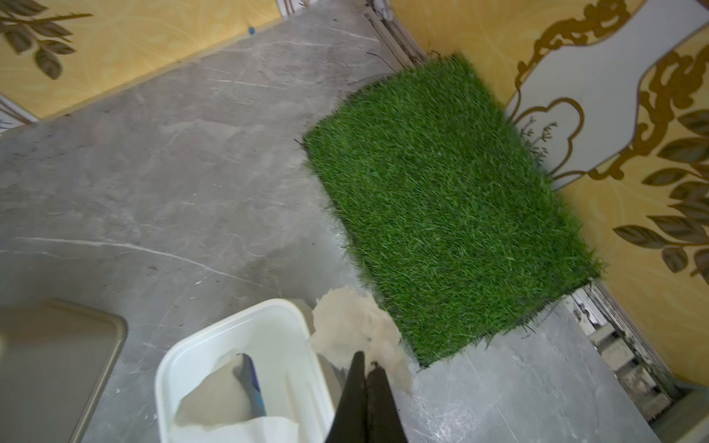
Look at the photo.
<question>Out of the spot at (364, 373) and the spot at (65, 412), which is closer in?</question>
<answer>The spot at (364, 373).</answer>
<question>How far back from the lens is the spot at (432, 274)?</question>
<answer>10.9 inches.</answer>
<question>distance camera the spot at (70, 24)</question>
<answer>14.4 inches.</answer>
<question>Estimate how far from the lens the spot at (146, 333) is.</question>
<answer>11.6 inches.</answer>
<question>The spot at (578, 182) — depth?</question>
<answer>11.2 inches.</answer>
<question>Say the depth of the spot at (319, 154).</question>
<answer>13.5 inches.</answer>
